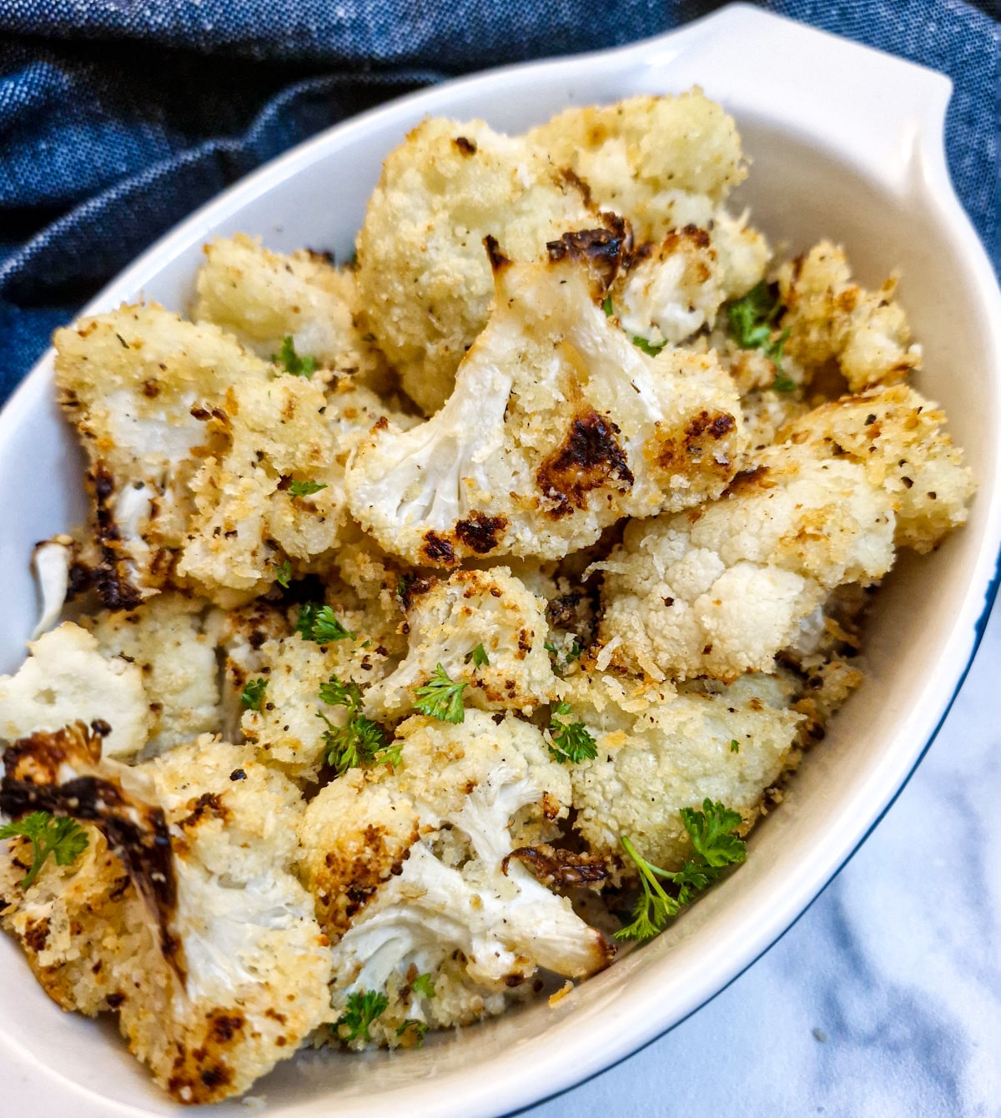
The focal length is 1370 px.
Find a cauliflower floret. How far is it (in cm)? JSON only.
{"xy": [549, 434], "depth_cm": 21.1}
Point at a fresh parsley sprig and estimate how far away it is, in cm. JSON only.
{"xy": [691, 873], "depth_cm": 20.9}
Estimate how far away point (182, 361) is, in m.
0.227
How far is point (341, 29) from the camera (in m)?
0.282
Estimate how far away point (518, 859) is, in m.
0.209
